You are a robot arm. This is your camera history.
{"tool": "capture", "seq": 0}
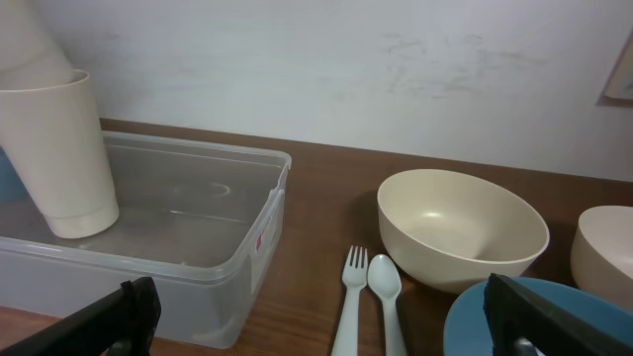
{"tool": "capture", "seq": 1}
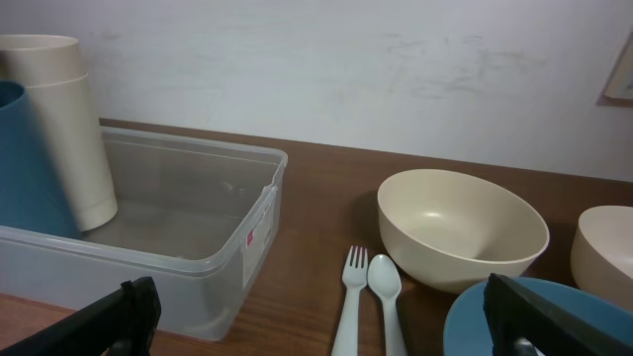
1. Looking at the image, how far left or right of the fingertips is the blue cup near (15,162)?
left 23.0 cm
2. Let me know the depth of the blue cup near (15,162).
24.5 cm
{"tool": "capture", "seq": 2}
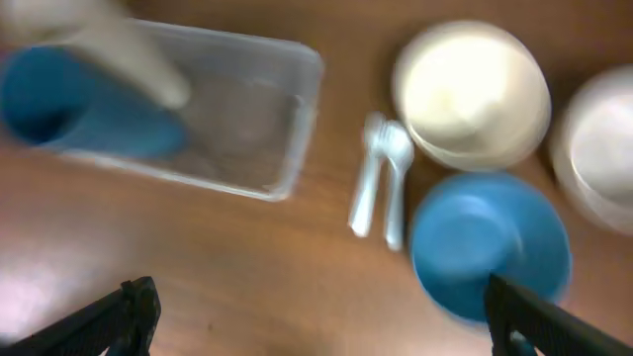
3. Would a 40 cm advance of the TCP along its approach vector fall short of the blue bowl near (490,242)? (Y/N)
N
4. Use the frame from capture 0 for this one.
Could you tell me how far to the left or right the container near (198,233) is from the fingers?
left 13.9 cm
